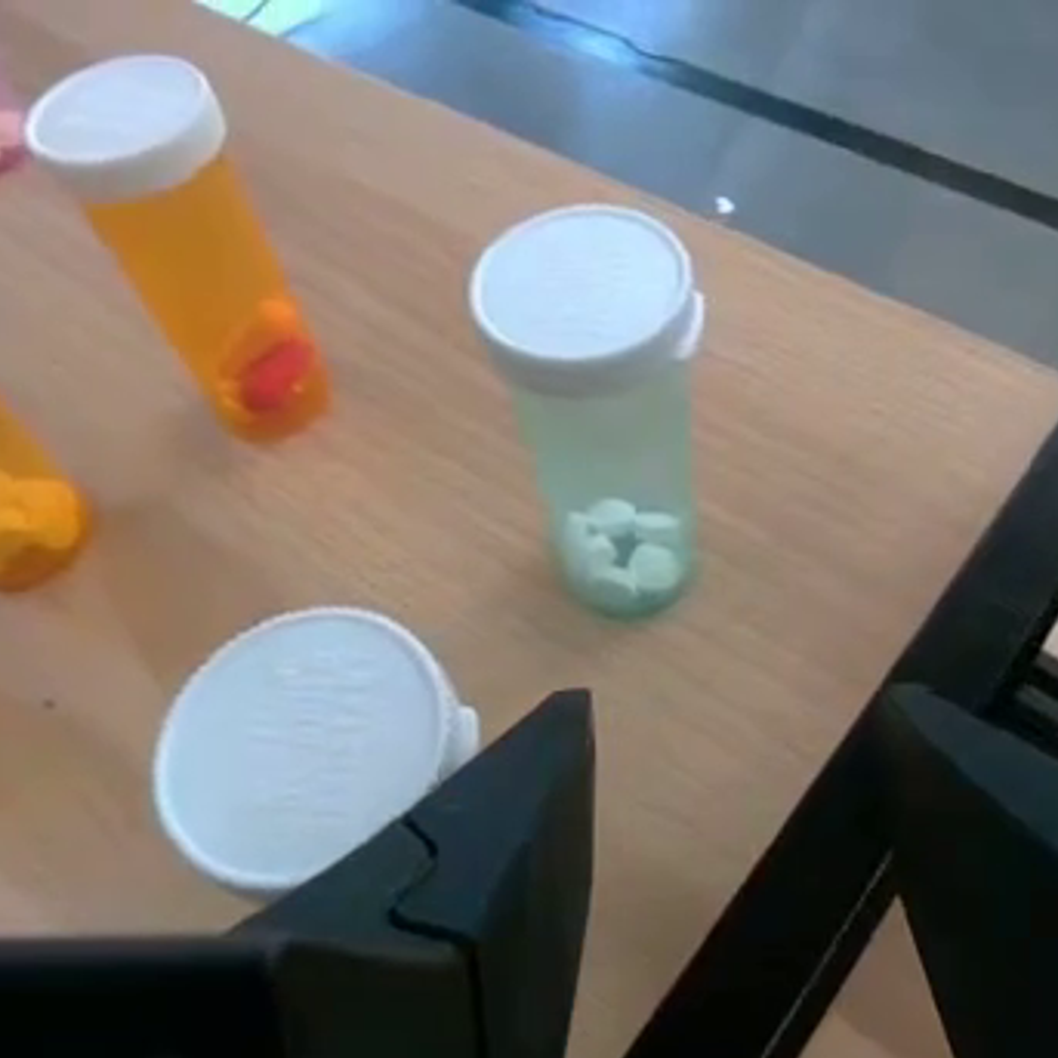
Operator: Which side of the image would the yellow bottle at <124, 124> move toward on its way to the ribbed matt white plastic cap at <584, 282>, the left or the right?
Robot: right
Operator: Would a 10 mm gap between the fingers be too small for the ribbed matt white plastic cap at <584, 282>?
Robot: yes
